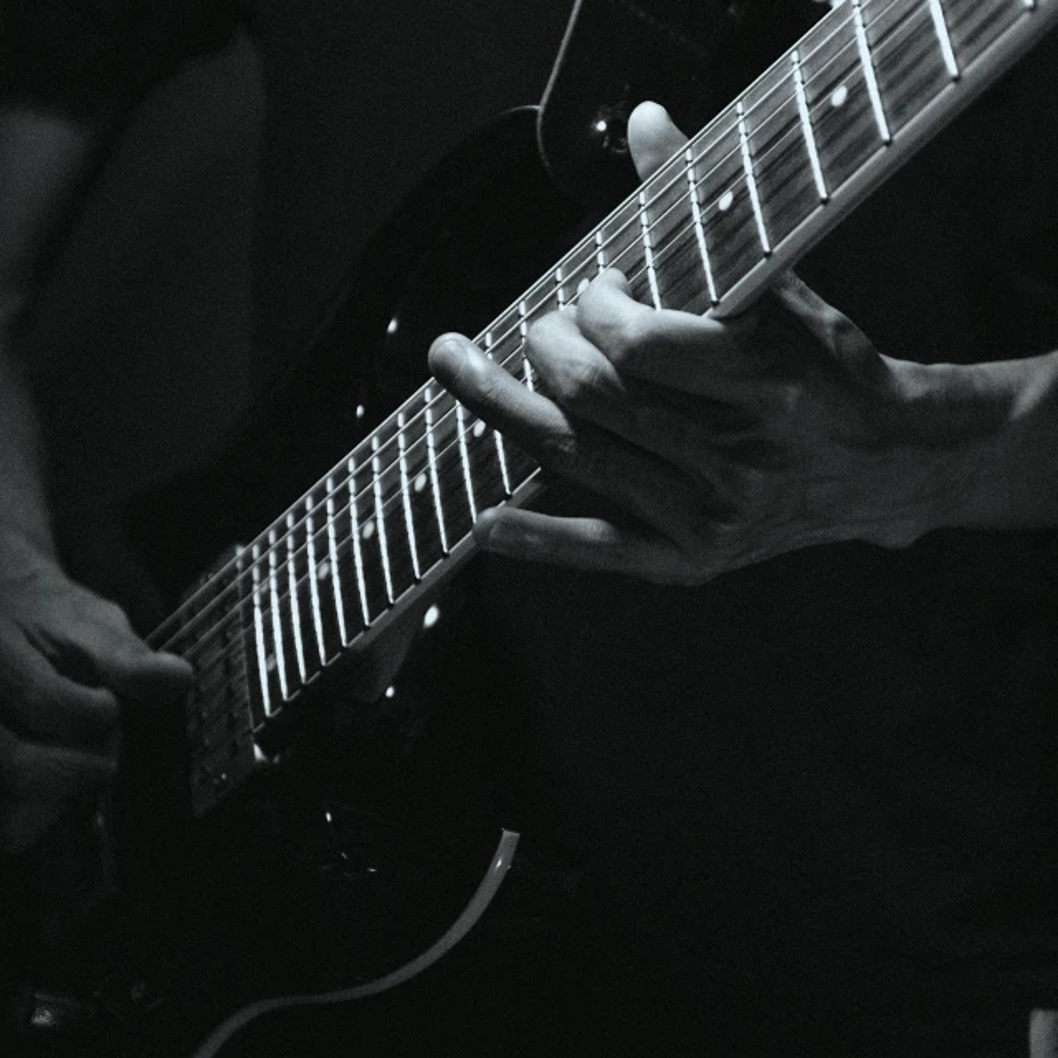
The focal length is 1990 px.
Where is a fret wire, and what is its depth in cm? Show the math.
Position in the image: (276, 617)
Endpoints: (270, 529), (283, 700)
Size in the image = sqrt((283 - 270)^2 + (700 - 529)^2) = 171 px
Real size: about 5.2 cm
Depth = focal length * real size / size in the image = 1990 * 5.2 / 171 = 60.5 cm
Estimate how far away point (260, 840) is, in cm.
60.1
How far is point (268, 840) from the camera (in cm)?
60.0
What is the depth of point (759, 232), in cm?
46.2
